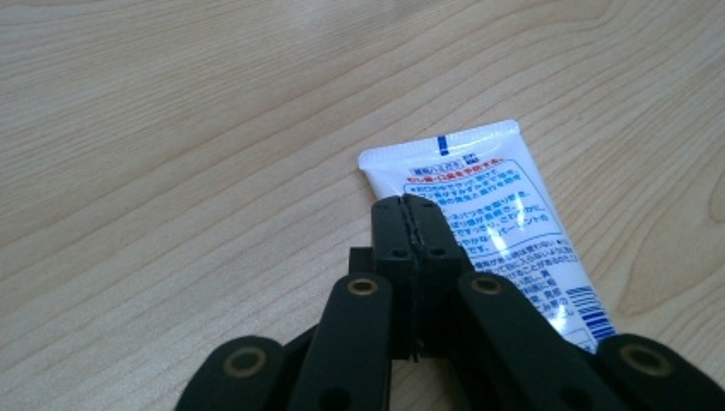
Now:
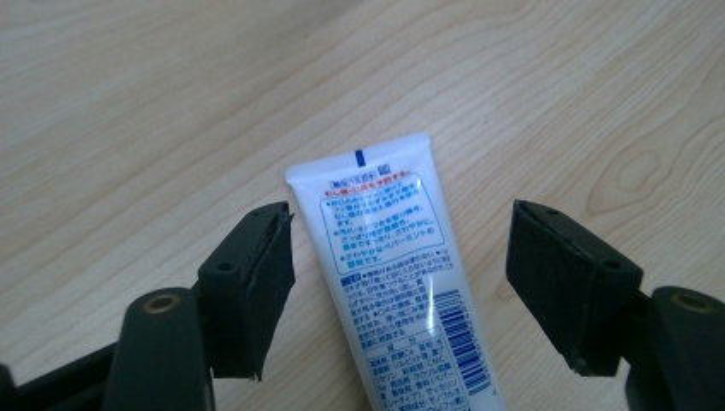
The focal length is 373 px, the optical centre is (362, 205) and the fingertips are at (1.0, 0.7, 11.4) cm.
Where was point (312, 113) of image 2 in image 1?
[387, 100]
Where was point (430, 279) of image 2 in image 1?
[557, 271]
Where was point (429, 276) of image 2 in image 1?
[556, 268]
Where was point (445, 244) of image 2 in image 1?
[562, 234]
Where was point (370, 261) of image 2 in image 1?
[475, 251]
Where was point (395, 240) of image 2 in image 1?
[502, 228]
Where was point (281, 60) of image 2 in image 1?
[356, 48]
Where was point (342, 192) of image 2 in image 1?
[426, 180]
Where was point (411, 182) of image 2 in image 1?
[508, 168]
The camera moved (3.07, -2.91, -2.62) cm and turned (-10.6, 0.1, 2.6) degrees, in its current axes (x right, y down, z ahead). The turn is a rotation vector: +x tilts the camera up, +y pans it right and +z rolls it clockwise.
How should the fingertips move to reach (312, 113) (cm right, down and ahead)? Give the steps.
In image 1: (387, 100)
Lens distortion: small
Corrected for the turn = (387, 100) rotated by (10.6, -0.1, -2.6) degrees = (381, 19)
Disparity in y = 19 - 113 = -94 px
Pixels from centre = 19 - 205 = -186 px
Depth = (focal length × move down - pixels from centre × move ahead) / disparity = (373 × (-2.91) - (-186) × (-2.62)) / (-94) = (-1085.43 - 487.32) / (-94) = -1572.75 / (-94) = 16.7 cm
Right of the camera = (x - centre x) × depth / focal length = (312 - 362) × 16.7 / 373 = -2.2 cm
Down from the camera = (y - centre y) × depth / focal length = (113 - 205) × 16.7 / 373 = -4.1 cm
From the fingertips = (right, down, depth) - fingertips = (-2.2, -4.1, 16.7) - (1.0, 0.7, 11.4) = (-3.2, -4.8, 5.3) cm
Would the fingertips close on that exact spot? no
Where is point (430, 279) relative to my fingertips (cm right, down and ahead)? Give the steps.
In image 1: (557, 271)
Lens distortion: small
Corrected for the turn = (557, 271) rotated by (10.6, -0.1, -2.6) degrees = (555, 193)
Disparity in x = 555 - 430 = 125 px
Pixels from centre = 555 - 362 = 193 px
Depth = (focal length × move right - pixels from centre × move ahead) / disparity = (373 × 3.07 - 193 × (-2.62)) / 125 = (1145.11 - (-505.66)) / 125 = 1650.77 / 125 = 13.2 cm
Right of the camera = (x - centre x) × depth / focal length = (430 - 362) × 13.2 / 373 = 2.4 cm
Down from the camera = (y - centre y) × depth / focal length = (279 - 205) × 13.2 / 373 = 2.6 cm
From the fingertips = (right, down, depth) - fingertips = (2.4, 2.6, 13.2) - (1.0, 0.7, 11.4) = (1.4, 1.9, 1.8) cm
Would the fingertips close on that exact spot? no
